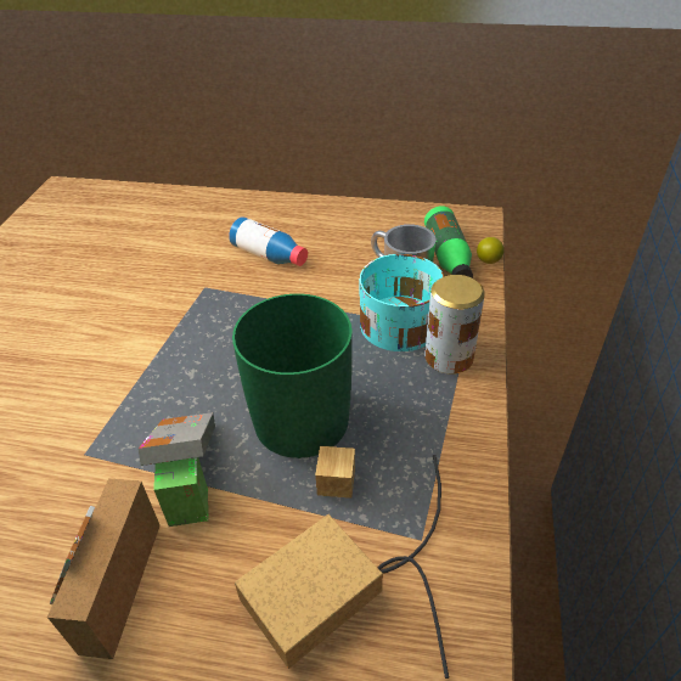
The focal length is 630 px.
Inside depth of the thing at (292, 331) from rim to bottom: 148 mm
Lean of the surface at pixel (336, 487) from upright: 0°
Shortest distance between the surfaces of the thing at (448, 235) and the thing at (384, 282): 55 mm
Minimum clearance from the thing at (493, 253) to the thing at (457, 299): 186 mm
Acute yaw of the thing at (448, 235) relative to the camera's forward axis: 5°
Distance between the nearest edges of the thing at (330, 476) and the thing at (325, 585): 44 mm
